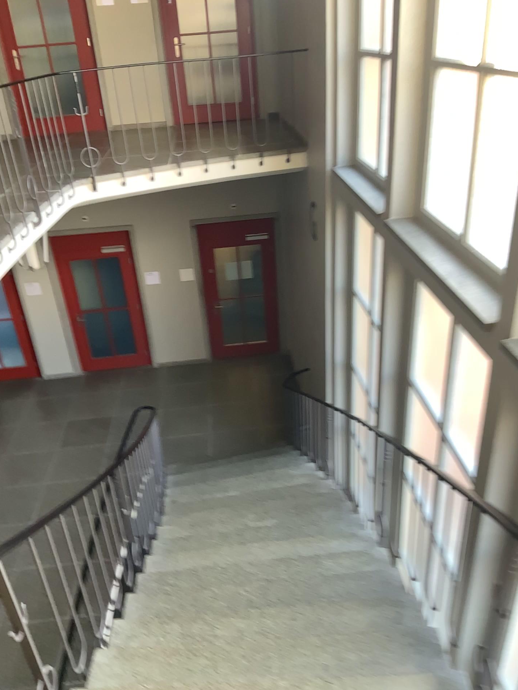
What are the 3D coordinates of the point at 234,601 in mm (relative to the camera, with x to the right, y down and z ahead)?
(-135, 1429, 3247)

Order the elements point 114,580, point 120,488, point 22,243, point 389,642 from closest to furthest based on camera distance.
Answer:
1. point 389,642
2. point 114,580
3. point 120,488
4. point 22,243

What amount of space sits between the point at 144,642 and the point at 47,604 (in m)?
0.81

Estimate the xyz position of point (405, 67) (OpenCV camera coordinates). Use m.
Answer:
(0.83, -1.58, 3.31)

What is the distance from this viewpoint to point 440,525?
8.57ft

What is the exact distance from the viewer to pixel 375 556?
147 inches

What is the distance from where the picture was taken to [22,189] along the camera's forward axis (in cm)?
424

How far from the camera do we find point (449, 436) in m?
3.45

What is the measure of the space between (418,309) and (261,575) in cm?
195

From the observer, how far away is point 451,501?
8.48 feet

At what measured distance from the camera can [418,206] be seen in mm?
3617

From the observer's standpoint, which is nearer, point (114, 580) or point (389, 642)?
point (389, 642)

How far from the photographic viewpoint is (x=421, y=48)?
10.6 ft

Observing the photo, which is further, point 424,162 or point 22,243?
point 22,243

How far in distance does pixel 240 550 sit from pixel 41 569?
2.03 metres

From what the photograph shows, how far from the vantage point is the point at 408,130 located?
3436 millimetres

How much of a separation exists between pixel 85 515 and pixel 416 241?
2286 millimetres

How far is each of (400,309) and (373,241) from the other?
1.89 feet

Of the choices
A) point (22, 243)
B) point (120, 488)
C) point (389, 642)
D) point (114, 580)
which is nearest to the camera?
point (389, 642)

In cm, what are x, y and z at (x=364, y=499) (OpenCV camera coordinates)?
(82, 120, 453)

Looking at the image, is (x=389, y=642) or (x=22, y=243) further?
(x=22, y=243)

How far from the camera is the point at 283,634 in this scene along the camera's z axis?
2863mm

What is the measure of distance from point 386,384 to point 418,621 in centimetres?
187
